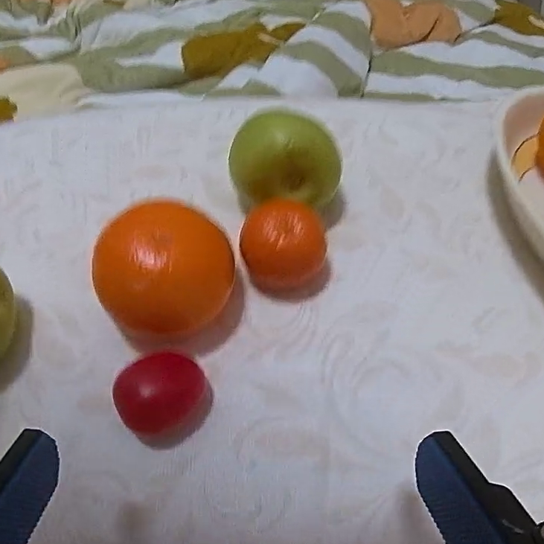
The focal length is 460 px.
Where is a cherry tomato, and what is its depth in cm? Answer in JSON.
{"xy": [160, 388], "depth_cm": 15.7}
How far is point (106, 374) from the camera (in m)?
0.185
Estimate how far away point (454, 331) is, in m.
0.181
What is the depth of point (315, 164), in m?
0.187
